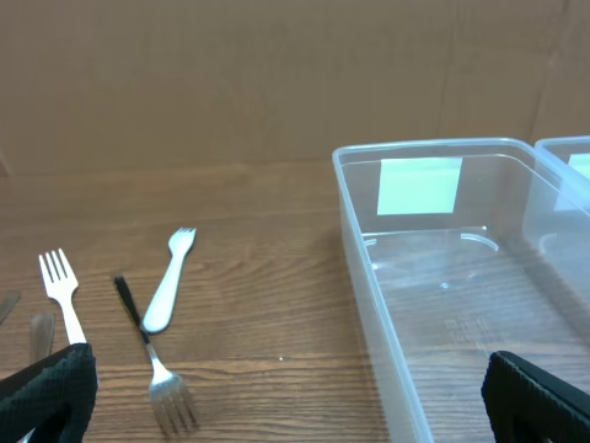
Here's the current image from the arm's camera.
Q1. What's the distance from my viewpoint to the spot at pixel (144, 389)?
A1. 28.2 cm, roughly.

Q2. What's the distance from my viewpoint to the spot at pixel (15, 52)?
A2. 51.6 cm, roughly.

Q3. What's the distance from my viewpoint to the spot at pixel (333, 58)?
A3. 53.8 cm, roughly.

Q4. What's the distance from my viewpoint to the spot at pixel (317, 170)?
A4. 57.8 cm, roughly.

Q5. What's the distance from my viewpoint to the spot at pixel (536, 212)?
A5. 36.6 cm, roughly.

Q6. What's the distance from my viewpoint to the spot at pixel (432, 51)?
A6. 53.9 cm, roughly.

